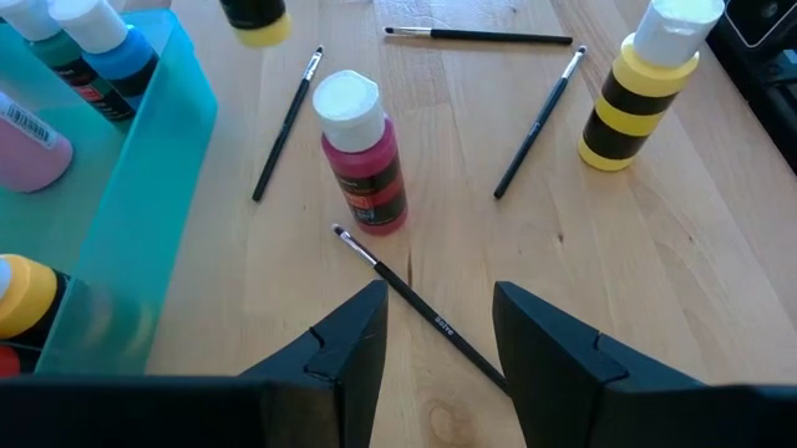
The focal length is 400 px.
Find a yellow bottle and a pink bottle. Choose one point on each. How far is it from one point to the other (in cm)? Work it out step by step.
Yellow bottle: at (654, 66), depth ≈ 18.0 cm
Pink bottle: at (358, 141), depth ≈ 16.8 cm
Difference in the image plane ≈ 13.7 cm
Depth difference = 18.0 - 16.8 = 1.2 cm
Straight-line distance = √(difference in the image plane² + depth difference²) = √(13.7² + 1.2²) = 13.8 cm
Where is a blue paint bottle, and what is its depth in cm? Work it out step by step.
Pixel: (120, 55)
Edge pixels: (87, 61), (124, 24)
Apparent size = √((124 - 87)² + (61 - 24)²) = 52 px
Actual size ≈ 2.9 cm
Depth = focal length · actual size / apparent size = 400 · 2.9 / 52 = 22.3 cm
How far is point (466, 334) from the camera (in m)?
0.211
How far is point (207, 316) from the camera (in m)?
0.229
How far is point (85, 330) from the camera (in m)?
0.178
